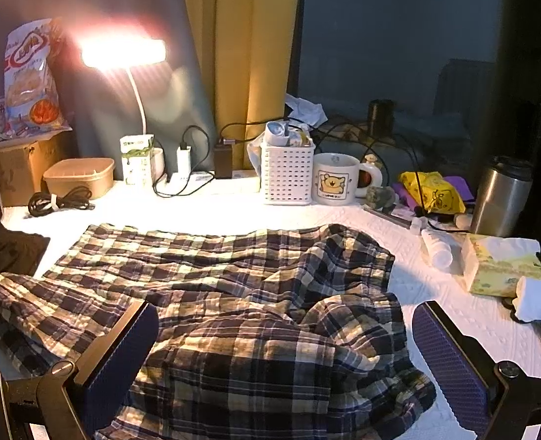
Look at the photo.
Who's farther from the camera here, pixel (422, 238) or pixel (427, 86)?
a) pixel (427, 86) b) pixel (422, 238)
a
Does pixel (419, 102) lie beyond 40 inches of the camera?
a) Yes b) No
b
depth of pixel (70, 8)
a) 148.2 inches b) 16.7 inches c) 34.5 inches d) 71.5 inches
b
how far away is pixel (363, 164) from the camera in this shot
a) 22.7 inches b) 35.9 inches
a
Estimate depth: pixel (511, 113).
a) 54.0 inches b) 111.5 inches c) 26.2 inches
c
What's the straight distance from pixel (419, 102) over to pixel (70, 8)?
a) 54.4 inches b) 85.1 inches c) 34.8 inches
c
